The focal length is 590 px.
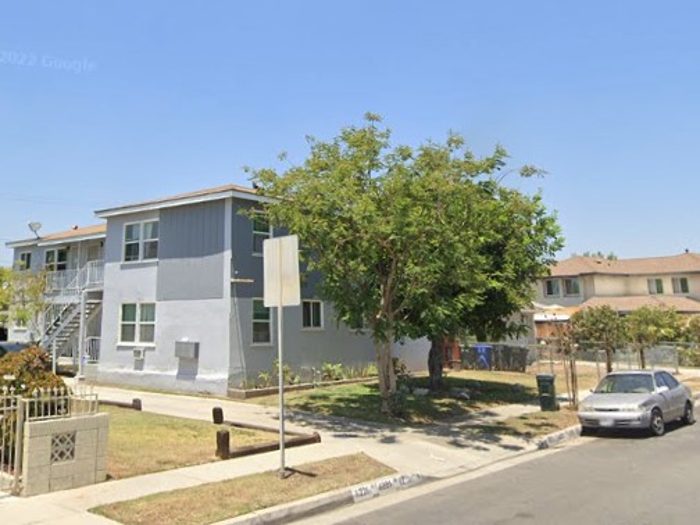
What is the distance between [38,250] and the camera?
32.0 metres

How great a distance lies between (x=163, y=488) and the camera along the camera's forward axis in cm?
824

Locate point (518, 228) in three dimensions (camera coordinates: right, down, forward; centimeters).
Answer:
(534, -108, 1856)

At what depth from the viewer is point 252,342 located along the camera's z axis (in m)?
20.4

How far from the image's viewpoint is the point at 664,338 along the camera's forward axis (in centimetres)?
3635

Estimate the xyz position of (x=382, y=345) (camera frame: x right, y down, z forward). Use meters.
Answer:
(0.93, 2.34, 16.67)

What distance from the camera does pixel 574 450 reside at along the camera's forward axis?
12.3 m

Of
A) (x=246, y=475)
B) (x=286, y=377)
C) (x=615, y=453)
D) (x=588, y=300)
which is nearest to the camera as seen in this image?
(x=246, y=475)

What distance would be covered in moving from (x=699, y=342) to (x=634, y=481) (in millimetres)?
23409

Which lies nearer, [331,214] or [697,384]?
[331,214]

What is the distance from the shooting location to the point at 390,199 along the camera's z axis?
13846mm

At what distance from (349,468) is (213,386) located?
11236mm

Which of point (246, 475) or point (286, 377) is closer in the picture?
point (246, 475)

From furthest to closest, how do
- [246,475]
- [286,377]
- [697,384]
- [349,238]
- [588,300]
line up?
[588,300] → [697,384] → [286,377] → [349,238] → [246,475]

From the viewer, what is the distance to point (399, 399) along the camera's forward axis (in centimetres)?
1531

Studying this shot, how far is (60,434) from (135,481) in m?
1.28

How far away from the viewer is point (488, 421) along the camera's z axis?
49.9 feet

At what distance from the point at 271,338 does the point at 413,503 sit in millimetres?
13368

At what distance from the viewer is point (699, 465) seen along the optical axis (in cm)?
1027

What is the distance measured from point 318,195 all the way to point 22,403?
8104 mm

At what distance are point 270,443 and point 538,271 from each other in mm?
11604

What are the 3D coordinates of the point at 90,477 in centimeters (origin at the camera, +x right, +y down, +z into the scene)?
(-368, 304, 837)

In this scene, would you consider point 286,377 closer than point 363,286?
No
